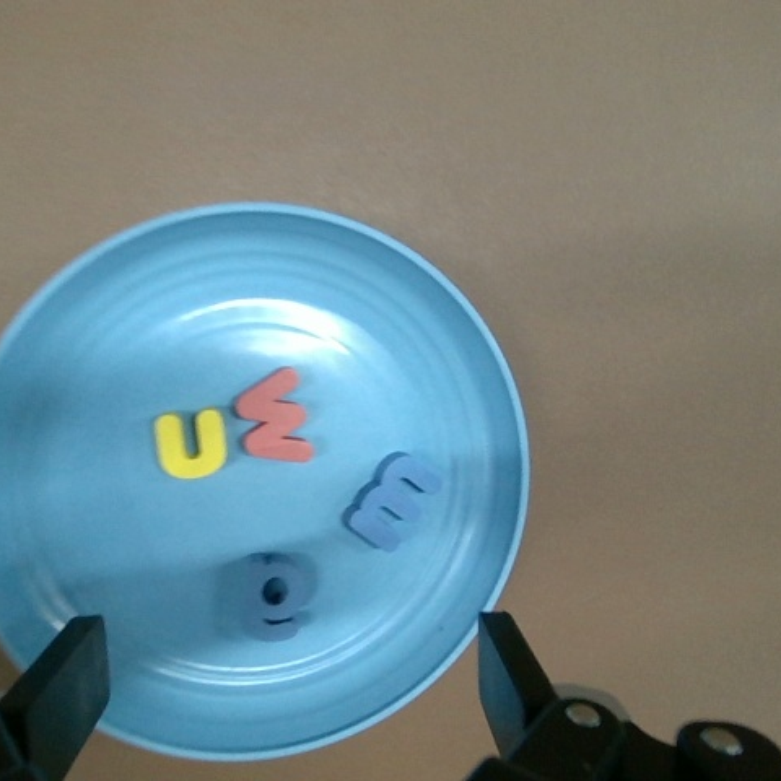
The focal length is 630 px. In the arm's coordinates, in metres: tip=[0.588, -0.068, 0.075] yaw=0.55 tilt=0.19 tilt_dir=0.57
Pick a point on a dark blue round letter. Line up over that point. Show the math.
Dark blue round letter: pixel (270, 594)
Where the gripper would land: (267, 528)
Gap right in the picture ~ 0.000 m
Gap up in the picture ~ -0.026 m
Picture right, in the arm's axes = (cos(yaw), sin(yaw)) = (cos(0.55), sin(0.55)) = (0.853, 0.523)
Picture up, in the arm's axes = (-sin(yaw), cos(yaw)) = (-0.523, 0.853)
Move = gap right * picture right + gap up * picture up = 0.000 * (0.853, 0.523) + (-0.026) * (-0.523, 0.853) = (0.014, -0.022) m
New position = tip + move = (0.588, -0.068) + (0.014, -0.022) = (0.602, -0.090) m
Distance to move = sqrt(0.014**2 + (-0.022)**2) = 0.026 m
Lined up already (within 0.02 m)? 0.026 >= 0.02, so no
